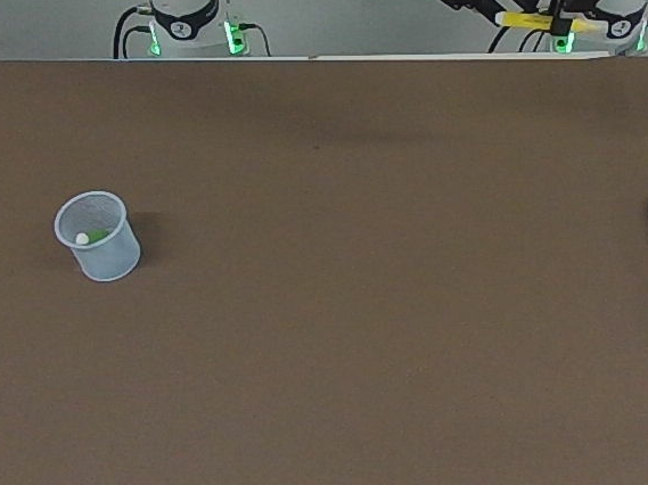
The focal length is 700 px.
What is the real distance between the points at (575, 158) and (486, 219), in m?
0.193
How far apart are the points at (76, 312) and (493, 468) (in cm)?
58.9
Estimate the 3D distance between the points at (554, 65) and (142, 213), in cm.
73.3
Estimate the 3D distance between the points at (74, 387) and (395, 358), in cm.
41.1
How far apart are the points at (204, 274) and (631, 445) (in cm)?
61.0
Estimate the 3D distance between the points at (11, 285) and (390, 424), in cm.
56.1
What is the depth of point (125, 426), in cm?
86.4
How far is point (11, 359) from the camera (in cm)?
91.3
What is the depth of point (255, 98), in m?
1.183
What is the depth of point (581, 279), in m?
0.995
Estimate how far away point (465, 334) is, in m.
0.945
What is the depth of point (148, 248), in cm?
100.9
